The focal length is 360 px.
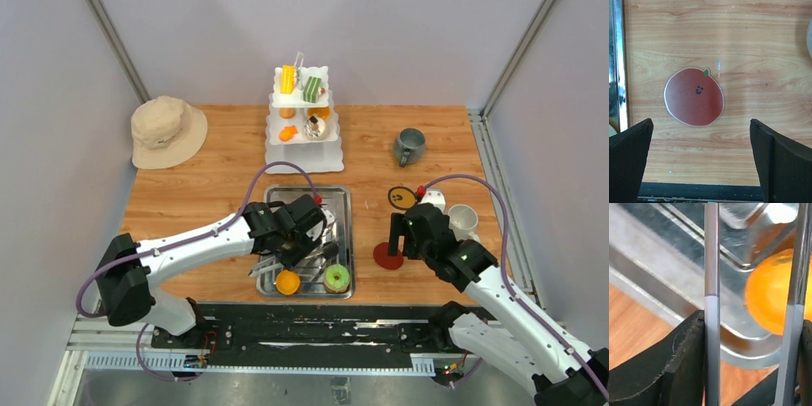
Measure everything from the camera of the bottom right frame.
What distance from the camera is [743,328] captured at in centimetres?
27.2

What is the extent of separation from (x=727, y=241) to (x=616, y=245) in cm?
7.6

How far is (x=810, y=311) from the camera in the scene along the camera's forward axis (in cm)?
22.5

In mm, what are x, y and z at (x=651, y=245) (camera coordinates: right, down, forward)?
(-39, -40, 248)

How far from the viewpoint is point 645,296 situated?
10.17 inches

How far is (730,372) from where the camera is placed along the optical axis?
298mm

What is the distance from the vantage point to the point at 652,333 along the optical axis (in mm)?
290

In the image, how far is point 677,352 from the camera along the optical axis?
0.103 meters

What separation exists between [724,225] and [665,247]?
4.4 cm

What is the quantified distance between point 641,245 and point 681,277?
3.5 cm

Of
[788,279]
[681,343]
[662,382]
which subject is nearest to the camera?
[662,382]

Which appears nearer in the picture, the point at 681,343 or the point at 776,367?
the point at 681,343

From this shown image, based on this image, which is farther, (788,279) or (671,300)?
(671,300)

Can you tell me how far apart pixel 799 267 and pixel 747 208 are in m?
0.104

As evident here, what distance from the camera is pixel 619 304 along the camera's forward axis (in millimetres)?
280

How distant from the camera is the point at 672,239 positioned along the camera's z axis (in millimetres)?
242

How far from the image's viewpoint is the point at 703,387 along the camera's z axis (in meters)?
0.126

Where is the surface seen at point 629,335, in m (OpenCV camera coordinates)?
(-0.062, 0.024, 0.295)

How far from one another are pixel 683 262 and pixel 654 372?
0.168 meters

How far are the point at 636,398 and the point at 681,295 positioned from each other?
0.666 feet

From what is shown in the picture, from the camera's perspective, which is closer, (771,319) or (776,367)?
(771,319)

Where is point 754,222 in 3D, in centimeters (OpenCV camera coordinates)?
(2.8, -5.2, 22.6)

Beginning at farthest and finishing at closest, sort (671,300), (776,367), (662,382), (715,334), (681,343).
1. (776,367)
2. (671,300)
3. (715,334)
4. (681,343)
5. (662,382)
